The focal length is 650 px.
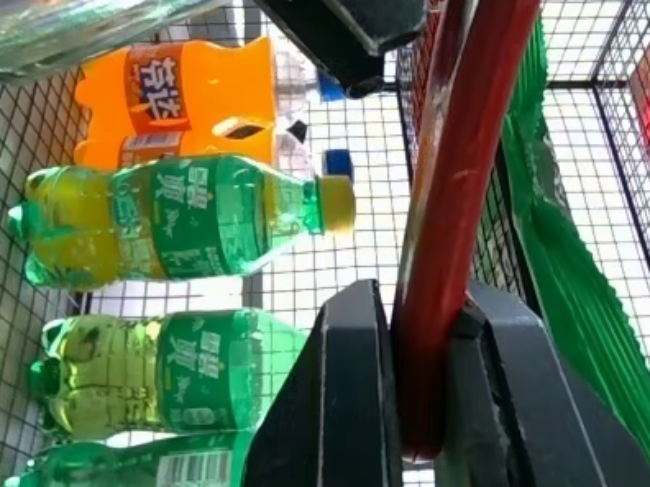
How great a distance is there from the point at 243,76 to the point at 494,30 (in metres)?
0.341

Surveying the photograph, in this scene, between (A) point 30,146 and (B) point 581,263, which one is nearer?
(B) point 581,263

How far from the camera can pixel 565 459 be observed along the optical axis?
60 mm

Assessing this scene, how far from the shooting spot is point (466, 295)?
0.085 m

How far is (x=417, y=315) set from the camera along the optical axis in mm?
76

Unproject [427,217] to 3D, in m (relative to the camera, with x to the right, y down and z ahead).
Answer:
(0.012, -0.003, 0.073)

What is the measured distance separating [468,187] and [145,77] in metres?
0.349

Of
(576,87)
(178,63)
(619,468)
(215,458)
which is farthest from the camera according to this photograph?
(576,87)

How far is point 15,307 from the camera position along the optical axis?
30.6 cm

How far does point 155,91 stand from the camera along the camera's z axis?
38.5 centimetres

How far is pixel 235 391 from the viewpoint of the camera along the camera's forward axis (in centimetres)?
30.5

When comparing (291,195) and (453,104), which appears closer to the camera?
(453,104)

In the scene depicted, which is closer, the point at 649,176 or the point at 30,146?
the point at 30,146

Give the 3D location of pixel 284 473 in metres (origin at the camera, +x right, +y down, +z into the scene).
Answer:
(-0.004, 0.022, 0.063)

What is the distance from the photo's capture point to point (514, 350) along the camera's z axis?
73mm

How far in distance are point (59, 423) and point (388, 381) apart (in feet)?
0.934

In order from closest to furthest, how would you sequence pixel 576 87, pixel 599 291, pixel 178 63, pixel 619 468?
pixel 619 468 < pixel 599 291 < pixel 178 63 < pixel 576 87

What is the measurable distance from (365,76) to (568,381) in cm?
4.7

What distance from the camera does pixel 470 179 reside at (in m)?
0.071

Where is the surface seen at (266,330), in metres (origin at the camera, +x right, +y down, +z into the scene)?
(-0.028, 0.043, 0.319)

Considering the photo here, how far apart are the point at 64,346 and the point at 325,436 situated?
0.283m

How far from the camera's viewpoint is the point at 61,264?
0.306 meters

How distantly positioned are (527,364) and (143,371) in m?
0.262
